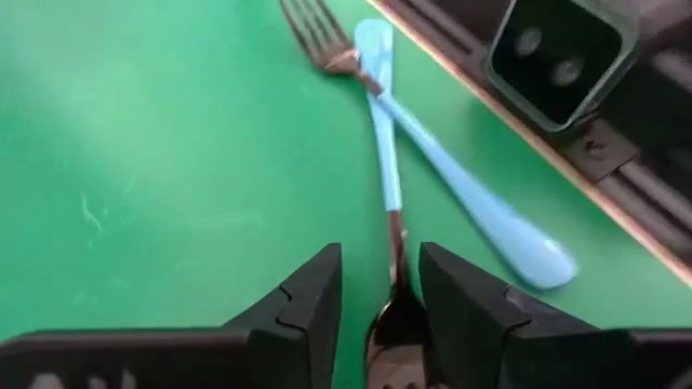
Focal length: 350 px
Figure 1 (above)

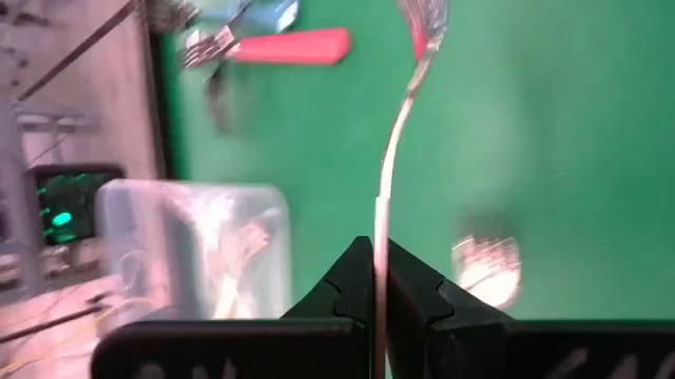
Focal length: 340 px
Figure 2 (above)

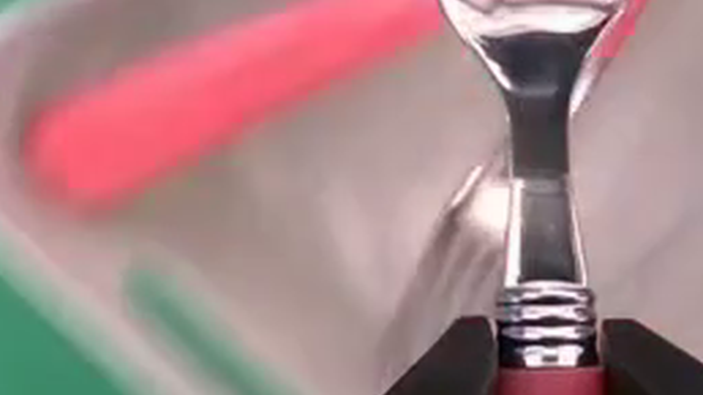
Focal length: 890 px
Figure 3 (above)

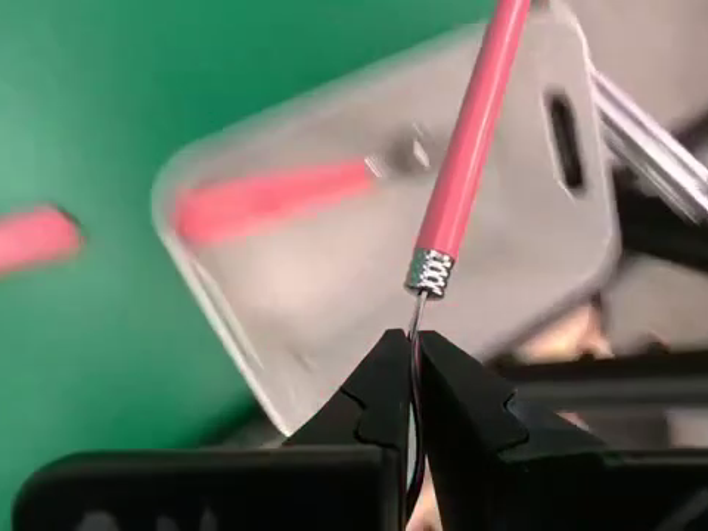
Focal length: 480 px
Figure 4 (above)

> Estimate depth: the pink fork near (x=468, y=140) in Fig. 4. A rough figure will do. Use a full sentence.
The pink fork near (x=468, y=140) in Fig. 4 lies at roughly 10 centimetres from the camera.
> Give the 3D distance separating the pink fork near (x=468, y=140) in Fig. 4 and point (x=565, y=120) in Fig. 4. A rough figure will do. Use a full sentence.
The pink fork near (x=468, y=140) in Fig. 4 and point (x=565, y=120) in Fig. 4 are 16 centimetres apart.
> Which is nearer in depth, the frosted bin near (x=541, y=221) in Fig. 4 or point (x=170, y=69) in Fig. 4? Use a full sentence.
For the frosted bin near (x=541, y=221) in Fig. 4 versus point (x=170, y=69) in Fig. 4, closer to the camera is point (x=170, y=69) in Fig. 4.
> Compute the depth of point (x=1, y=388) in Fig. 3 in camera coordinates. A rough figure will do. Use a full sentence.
Point (x=1, y=388) in Fig. 3 lies at roughly 23 centimetres from the camera.
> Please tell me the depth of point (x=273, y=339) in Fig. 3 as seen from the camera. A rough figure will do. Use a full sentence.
The scene depth at point (x=273, y=339) in Fig. 3 is 23 centimetres.
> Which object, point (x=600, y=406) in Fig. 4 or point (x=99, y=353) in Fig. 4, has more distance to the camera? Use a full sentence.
Depth comparison of point (x=600, y=406) in Fig. 4 and point (x=99, y=353) in Fig. 4: the farther is point (x=99, y=353) in Fig. 4.
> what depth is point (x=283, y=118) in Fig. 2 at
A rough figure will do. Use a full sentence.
From where the picture was taken, point (x=283, y=118) in Fig. 2 is about 26 centimetres away.
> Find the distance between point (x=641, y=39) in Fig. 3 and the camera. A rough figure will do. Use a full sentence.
Relative to the camera, point (x=641, y=39) in Fig. 3 sits at a depth of 21 centimetres.
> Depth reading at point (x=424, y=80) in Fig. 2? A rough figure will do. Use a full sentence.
Point (x=424, y=80) in Fig. 2 appears at a camera distance of 19 centimetres.
